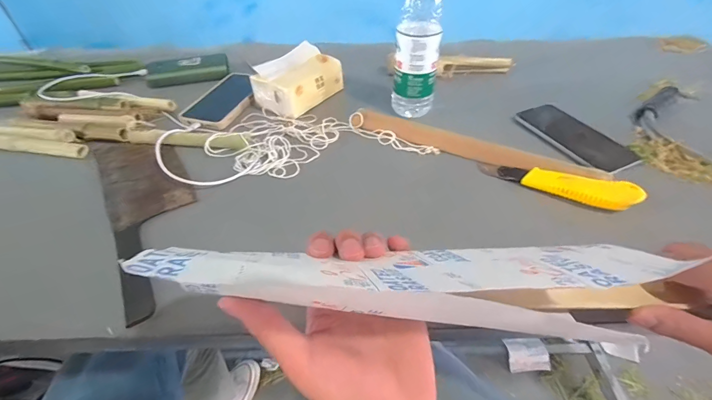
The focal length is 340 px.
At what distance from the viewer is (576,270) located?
0.18 metres

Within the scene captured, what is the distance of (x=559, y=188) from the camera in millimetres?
402

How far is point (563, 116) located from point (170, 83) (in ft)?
2.23

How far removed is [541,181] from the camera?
0.41 m

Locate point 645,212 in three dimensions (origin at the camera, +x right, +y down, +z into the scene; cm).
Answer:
(34.6, 1.5, 41.0)

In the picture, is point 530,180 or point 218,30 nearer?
point 530,180

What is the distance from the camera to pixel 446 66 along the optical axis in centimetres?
64.5

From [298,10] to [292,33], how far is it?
7.2 cm

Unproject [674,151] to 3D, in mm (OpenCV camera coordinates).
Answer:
(429, -65, 463)

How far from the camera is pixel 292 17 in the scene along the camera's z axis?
115.4 centimetres

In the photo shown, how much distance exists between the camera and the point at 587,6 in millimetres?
1632

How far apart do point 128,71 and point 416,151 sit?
0.59m

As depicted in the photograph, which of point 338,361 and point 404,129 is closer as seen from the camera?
point 338,361

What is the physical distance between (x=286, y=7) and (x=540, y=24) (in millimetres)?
1438

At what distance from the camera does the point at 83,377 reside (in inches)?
19.18

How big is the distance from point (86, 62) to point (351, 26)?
0.78m

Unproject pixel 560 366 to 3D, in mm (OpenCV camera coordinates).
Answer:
(625, 508, 1049)

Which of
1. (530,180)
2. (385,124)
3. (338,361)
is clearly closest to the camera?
(338,361)

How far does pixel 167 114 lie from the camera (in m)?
0.56

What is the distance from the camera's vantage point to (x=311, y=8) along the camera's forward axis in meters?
1.14

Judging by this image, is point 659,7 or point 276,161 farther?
point 659,7

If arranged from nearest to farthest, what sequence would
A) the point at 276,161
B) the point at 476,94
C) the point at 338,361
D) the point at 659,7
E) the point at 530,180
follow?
the point at 338,361, the point at 530,180, the point at 276,161, the point at 476,94, the point at 659,7

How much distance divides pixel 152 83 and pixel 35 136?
0.677 feet
